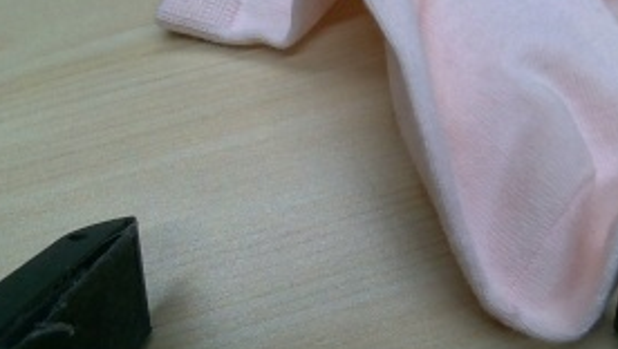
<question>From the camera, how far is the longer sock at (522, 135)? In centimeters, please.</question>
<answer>10 centimeters</answer>
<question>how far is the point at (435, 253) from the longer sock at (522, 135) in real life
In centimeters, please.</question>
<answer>3 centimeters</answer>
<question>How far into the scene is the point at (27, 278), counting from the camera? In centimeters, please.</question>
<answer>7 centimeters</answer>
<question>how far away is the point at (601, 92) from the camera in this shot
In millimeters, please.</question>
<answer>104 millimeters</answer>
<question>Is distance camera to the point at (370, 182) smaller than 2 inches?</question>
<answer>No</answer>
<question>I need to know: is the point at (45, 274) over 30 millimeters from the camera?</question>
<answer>Yes</answer>
